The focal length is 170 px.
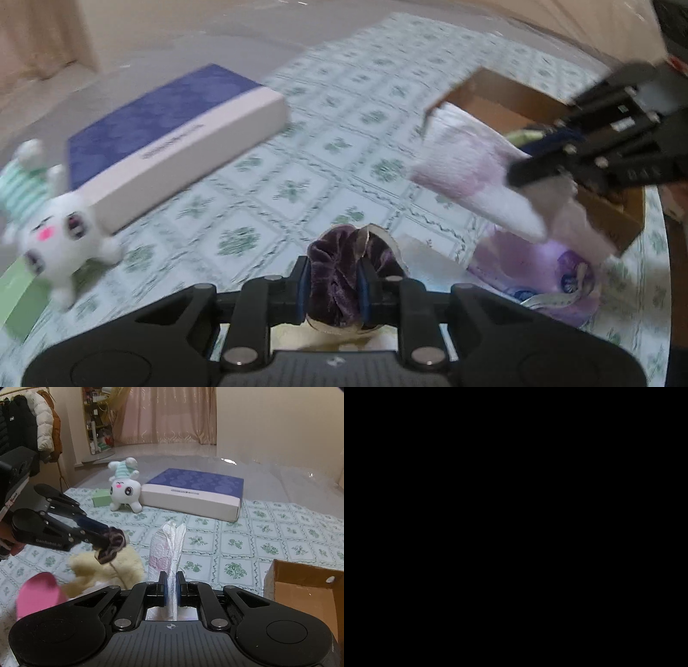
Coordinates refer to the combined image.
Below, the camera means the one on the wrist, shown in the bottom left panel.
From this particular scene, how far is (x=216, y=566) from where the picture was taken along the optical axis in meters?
0.358

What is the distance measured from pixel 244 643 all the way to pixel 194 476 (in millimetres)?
681

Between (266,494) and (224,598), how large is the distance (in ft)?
2.295

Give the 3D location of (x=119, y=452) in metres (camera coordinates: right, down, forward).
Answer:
(-0.589, -0.858, 1.682)

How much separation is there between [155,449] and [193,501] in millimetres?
1315

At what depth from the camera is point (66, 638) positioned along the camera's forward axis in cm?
4.1

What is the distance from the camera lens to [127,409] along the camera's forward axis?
1.735 m

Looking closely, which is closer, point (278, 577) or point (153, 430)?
point (278, 577)

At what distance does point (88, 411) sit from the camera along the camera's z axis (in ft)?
4.587

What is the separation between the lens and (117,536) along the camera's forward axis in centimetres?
23.6

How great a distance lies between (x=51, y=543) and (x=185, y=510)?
16.88 inches

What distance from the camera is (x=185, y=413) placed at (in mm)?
1662

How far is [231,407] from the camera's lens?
0.927 metres

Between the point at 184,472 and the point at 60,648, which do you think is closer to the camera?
the point at 60,648

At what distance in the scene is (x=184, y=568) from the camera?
1.187ft

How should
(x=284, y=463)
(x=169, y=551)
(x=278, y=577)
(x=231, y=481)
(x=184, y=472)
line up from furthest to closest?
(x=284, y=463)
(x=184, y=472)
(x=231, y=481)
(x=278, y=577)
(x=169, y=551)

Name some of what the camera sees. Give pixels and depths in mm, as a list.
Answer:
- plush bunny (125,489): 526 mm
- open cardboard box (304,593): 259 mm
- cream fluffy cloth (109,568): 343 mm
- blue-topped flat box (193,491): 538 mm

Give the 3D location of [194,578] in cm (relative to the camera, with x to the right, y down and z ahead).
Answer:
(4.9, 10.9, 33.9)
